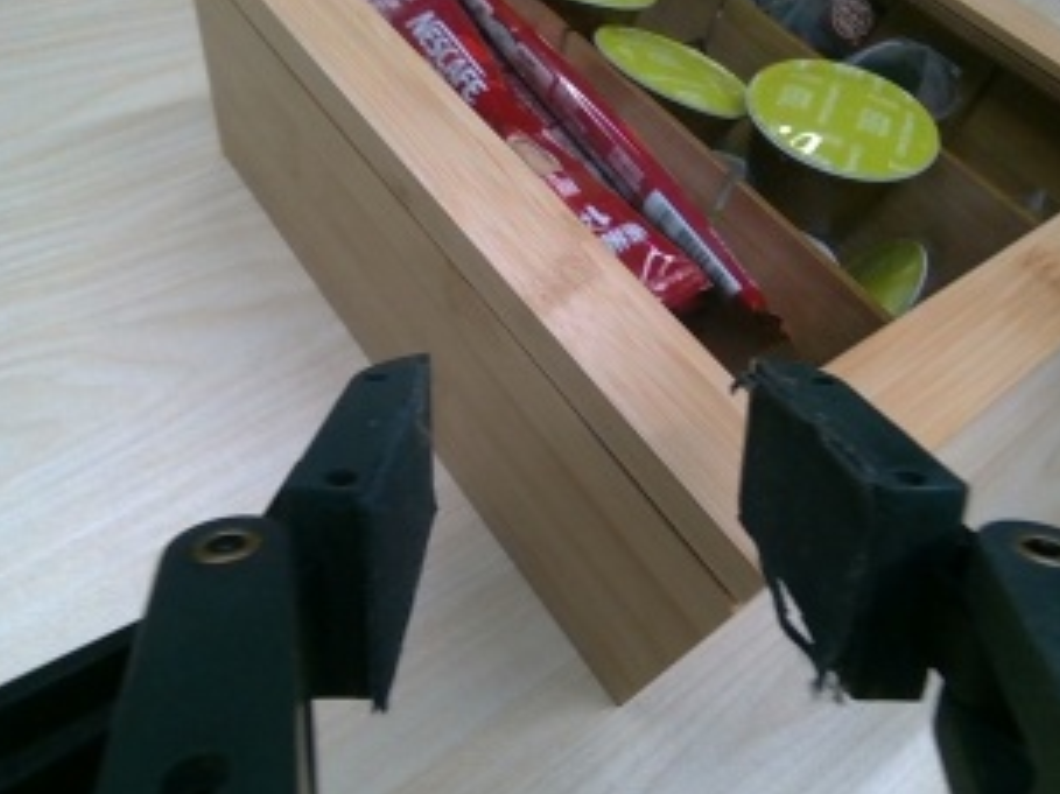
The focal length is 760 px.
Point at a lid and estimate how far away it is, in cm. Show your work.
Location: (834, 113)
Endpoints: (750, 97), (940, 144)
Size in the image = √((940 - 750)² + (144 - 97)²) = 196 px
Actual size ≈ 5.2 cm
Depth = focal length × actual size / size in the image = 760 × 5.2 / 196 = 20.2 cm
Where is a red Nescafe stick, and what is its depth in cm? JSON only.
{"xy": [571, 99], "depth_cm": 20.3}
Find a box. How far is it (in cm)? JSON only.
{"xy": [540, 435], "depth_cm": 16.1}
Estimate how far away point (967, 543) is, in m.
0.072
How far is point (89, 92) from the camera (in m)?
0.283
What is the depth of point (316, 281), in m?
0.245
